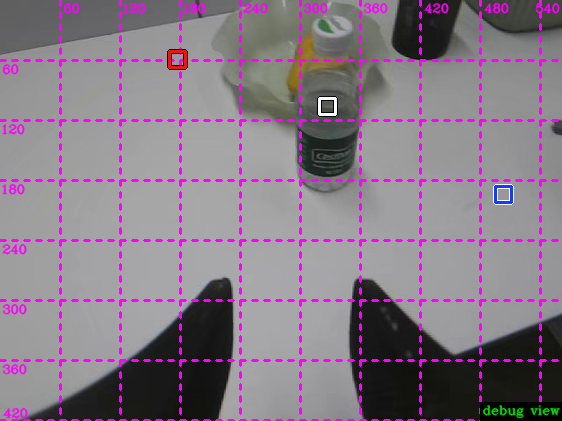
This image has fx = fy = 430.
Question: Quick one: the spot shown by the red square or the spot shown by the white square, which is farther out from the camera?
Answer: I think the spot shown by the red square.

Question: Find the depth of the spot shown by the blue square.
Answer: I'd say 44.2 centimetres.

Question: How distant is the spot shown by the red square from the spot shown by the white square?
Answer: Somewhere around 31.4 centimetres.

